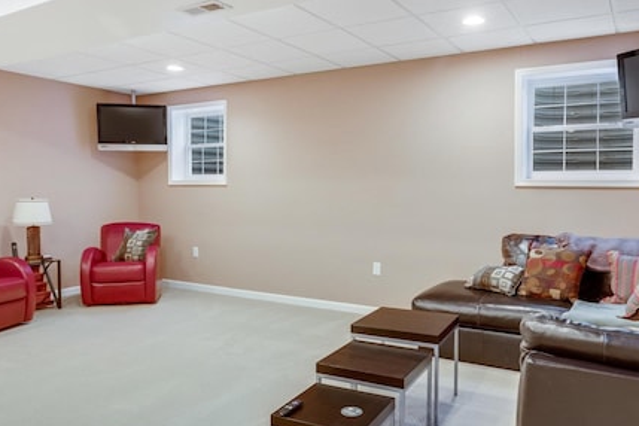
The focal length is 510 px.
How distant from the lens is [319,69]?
5.47 metres

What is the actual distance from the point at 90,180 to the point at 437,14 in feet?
16.1

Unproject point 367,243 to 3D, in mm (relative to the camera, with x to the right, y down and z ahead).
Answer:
(507, 321, 5356)

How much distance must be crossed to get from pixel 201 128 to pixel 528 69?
13.8ft

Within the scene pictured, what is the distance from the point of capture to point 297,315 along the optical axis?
5344 millimetres

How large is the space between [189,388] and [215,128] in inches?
161

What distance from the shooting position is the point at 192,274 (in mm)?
6757

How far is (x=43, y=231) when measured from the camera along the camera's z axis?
6.14 meters

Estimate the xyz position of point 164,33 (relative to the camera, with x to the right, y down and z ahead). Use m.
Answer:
(-1.27, -1.48, 4.26)

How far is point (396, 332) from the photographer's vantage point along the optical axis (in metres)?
2.89

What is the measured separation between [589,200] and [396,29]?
217 centimetres

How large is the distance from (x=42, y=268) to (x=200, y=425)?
12.4 ft

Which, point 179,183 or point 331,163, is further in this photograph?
point 179,183

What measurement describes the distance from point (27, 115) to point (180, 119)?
1.76 metres

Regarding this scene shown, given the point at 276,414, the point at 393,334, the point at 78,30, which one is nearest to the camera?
the point at 276,414

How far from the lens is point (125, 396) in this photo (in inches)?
128

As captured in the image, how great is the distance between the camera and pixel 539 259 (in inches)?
155

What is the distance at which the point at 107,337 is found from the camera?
15.0 feet

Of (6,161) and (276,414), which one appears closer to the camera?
(276,414)

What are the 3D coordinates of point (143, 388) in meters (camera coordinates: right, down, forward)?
(-1.15, 1.15, 3.41)

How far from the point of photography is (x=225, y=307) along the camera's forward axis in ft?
18.7

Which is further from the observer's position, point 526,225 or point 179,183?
point 179,183

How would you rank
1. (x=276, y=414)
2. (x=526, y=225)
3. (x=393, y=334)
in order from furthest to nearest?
(x=526, y=225) > (x=393, y=334) > (x=276, y=414)
